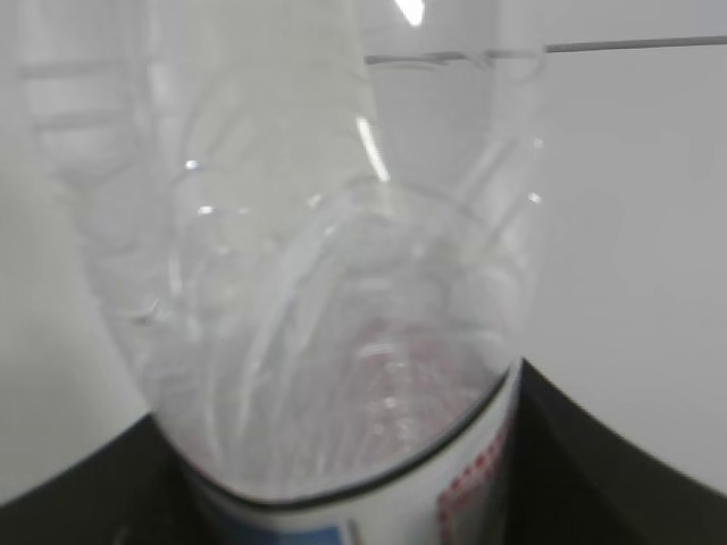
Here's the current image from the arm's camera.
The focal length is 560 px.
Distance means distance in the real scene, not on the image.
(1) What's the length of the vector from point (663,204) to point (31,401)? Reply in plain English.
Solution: The 3D distance between point (663,204) and point (31,401) comes to 35.7 cm.
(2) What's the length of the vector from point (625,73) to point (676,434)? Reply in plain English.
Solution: The 3D distance between point (625,73) and point (676,434) comes to 22.7 cm.
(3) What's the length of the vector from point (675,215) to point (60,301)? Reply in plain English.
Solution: The 3D distance between point (675,215) and point (60,301) comes to 34.5 cm.
